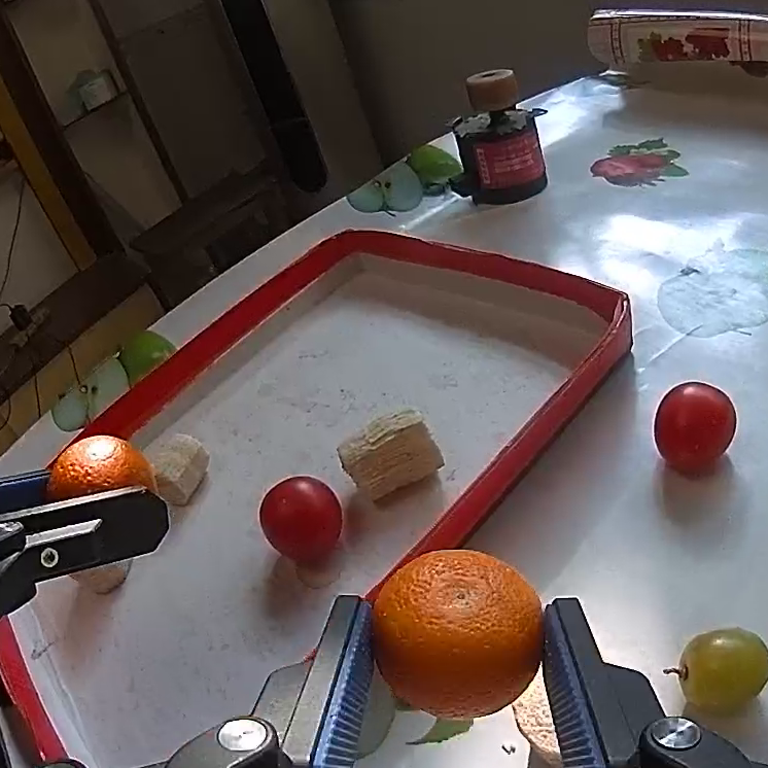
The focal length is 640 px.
Prompt: Hooking the green grape at (x=724, y=667) and towing it leftward across the picture would take it which way, toward the centre or away from the centre? Format: JSON
Response: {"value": "toward the centre"}

Prompt: Would taping a card over the right half of the image leave the green grape at (x=724, y=667) mostly uncovered? Format: JSON
Response: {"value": "no"}

Prompt: Pushing a blind up over this picture from the bottom, which disappears first: the red tomato at (x=301, y=518) or the green grape at (x=724, y=667)? Format: JSON
Response: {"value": "the green grape"}

